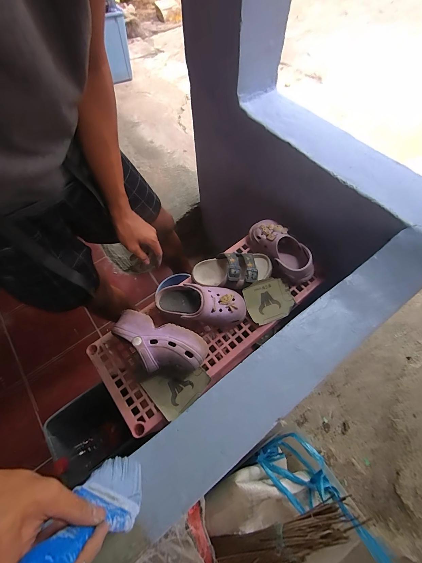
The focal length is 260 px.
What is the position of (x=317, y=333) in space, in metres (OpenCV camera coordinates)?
(0.178, 0.087, 0.427)

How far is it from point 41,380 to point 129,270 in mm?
576

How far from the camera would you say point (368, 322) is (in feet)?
1.412

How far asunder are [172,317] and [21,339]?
36.98 inches

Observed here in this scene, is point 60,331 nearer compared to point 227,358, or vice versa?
point 227,358

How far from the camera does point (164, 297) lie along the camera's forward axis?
0.565m

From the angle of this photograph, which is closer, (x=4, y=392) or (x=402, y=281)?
(x=402, y=281)

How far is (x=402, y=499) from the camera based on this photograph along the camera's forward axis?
0.595 m

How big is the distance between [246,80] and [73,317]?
1.060 meters

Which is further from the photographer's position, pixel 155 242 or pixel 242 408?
pixel 155 242

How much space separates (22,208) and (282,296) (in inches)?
20.67

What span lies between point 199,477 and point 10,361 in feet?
3.673

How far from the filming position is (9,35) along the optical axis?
0.175m

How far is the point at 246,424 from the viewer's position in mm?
365

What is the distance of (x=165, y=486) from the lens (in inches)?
13.43

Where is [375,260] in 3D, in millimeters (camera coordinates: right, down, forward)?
(293, -37, 456)

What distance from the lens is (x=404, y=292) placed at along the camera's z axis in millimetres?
432

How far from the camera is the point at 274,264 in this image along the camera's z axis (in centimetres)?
62.2

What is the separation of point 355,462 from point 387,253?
53.6 cm

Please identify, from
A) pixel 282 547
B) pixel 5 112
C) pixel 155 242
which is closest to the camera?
pixel 5 112

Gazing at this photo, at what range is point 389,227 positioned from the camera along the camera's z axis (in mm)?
477

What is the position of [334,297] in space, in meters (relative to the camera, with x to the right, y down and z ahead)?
(0.216, 0.029, 0.447)

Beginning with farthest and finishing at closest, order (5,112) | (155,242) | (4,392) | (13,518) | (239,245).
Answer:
(4,392) > (239,245) > (155,242) > (5,112) > (13,518)
